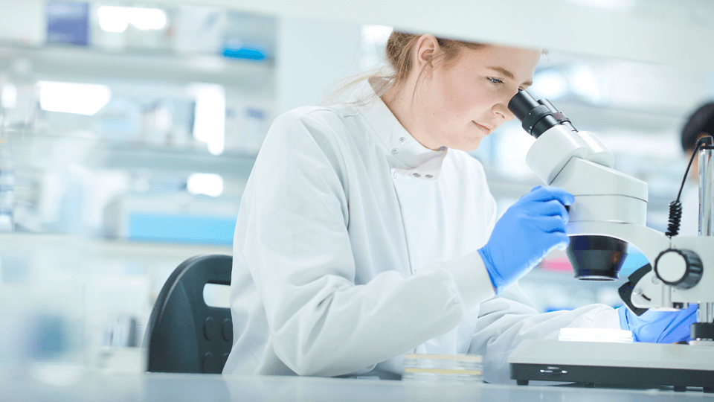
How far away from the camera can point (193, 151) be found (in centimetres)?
278

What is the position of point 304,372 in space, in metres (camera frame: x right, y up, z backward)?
(-0.09, -0.28, -0.98)

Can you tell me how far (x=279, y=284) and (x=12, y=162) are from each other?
1858 mm

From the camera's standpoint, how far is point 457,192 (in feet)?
5.23

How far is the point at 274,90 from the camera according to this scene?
9.55 feet

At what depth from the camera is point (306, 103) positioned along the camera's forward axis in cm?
279

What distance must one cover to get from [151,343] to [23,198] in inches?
64.8

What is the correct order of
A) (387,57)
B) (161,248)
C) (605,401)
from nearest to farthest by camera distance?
(605,401) < (387,57) < (161,248)

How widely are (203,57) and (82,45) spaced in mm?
534

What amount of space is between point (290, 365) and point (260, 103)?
210 cm

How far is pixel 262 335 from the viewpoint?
121 cm

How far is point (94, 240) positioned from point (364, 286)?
6.84 feet

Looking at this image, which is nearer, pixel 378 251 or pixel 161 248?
pixel 378 251

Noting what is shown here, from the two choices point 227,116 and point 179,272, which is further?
point 227,116

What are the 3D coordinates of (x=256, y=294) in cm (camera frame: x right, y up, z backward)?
(-20, -19, -123)

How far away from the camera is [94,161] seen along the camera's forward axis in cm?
276

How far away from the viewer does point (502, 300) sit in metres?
1.53

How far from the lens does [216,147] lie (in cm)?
285

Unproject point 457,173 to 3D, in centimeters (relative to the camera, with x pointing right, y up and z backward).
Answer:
(27, 7, -163)

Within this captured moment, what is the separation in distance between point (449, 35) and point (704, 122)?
2.24m

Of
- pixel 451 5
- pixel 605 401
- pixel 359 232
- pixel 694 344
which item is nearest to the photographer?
pixel 451 5

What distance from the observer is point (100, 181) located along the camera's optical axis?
9.15 feet

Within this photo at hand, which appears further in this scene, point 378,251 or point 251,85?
point 251,85
